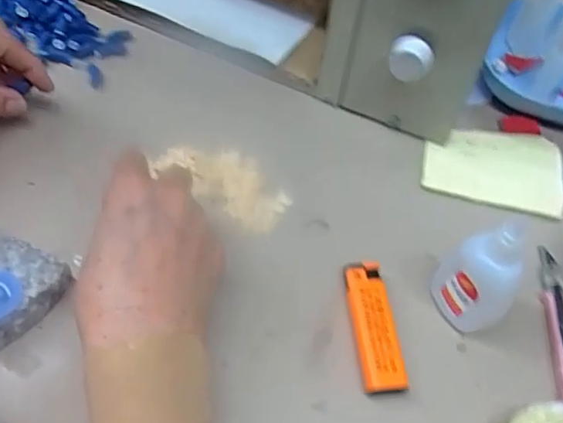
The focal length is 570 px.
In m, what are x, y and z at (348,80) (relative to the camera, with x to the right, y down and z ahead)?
(0.051, -0.099, 0.433)

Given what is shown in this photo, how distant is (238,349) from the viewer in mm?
325

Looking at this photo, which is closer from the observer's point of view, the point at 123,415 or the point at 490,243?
the point at 123,415

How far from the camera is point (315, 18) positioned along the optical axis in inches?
19.25

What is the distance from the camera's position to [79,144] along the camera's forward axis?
40.1 centimetres

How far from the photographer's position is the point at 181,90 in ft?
1.511

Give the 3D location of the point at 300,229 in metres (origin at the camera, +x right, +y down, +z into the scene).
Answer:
(0.012, 0.012, 0.383)

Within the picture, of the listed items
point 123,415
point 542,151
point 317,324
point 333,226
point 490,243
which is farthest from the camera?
point 542,151

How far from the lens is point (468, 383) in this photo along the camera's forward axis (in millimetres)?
326

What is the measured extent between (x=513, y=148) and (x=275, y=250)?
0.207 m

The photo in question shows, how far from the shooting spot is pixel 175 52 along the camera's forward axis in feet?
1.588

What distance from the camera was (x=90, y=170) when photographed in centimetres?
38.0

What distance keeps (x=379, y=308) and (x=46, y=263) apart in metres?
0.196

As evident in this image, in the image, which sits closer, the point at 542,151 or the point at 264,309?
the point at 264,309

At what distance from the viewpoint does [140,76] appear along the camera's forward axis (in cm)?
46.5

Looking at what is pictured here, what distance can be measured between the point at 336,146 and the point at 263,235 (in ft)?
0.318

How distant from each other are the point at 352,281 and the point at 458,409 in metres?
0.094

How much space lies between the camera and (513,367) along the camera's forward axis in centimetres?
33.3

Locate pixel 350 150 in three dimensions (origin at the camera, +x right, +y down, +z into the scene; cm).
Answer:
(5.1, -4.5, 42.2)

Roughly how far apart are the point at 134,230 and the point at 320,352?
12.9 centimetres

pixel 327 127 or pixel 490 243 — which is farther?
pixel 327 127

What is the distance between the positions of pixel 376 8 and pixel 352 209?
0.136m

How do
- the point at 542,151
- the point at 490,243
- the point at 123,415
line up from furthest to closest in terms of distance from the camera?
1. the point at 542,151
2. the point at 490,243
3. the point at 123,415
